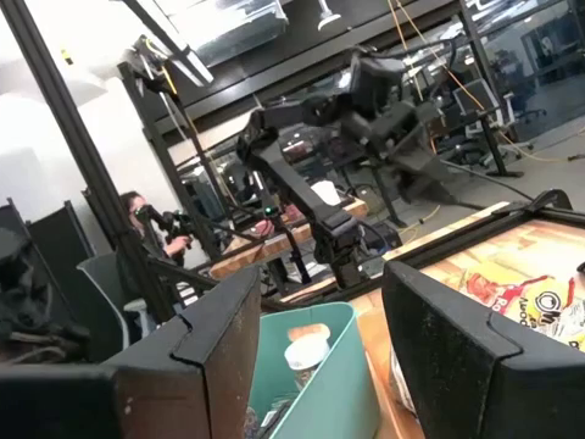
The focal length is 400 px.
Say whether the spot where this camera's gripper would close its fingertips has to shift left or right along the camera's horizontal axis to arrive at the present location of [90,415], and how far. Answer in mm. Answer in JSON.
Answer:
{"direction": "left", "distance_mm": 28}

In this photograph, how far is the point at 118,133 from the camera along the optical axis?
3.553 meters

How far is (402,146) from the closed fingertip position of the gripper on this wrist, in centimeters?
43.3

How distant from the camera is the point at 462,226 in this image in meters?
0.840

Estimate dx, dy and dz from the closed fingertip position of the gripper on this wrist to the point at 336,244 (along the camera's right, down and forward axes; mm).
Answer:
(74, 29, 646)

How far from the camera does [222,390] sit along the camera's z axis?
0.068 meters

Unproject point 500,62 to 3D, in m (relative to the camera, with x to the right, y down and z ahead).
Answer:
(2.246, -1.692, 4.253)

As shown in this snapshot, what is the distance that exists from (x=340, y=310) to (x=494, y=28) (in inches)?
190.20

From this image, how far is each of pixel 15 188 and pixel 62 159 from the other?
1.586 ft

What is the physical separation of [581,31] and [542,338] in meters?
5.533

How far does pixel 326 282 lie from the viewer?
90.5 cm

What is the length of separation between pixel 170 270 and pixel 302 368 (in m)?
0.470

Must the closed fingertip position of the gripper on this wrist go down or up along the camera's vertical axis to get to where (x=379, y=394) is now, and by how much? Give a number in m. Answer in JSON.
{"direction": "down", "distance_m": 0.177}

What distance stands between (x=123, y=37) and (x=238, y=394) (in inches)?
165.63

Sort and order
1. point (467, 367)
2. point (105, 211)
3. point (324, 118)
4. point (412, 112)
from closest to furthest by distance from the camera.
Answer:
point (467, 367), point (412, 112), point (324, 118), point (105, 211)

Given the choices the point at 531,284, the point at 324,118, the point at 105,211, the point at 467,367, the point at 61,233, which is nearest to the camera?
the point at 467,367

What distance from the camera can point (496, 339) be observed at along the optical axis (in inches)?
2.55

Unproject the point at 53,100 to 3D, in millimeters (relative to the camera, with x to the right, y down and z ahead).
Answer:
(-435, -216, 715)

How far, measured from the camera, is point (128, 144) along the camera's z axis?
3.548 m

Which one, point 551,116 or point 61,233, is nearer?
point 61,233

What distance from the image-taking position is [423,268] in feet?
2.516

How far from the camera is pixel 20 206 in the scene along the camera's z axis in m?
3.524

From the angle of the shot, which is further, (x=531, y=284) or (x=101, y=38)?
(x=101, y=38)

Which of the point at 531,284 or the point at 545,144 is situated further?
the point at 545,144

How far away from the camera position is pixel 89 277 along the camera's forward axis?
2700 mm

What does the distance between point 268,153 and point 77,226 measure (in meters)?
3.238

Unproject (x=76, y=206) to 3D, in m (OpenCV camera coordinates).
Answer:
(-1.971, -0.117, 3.606)
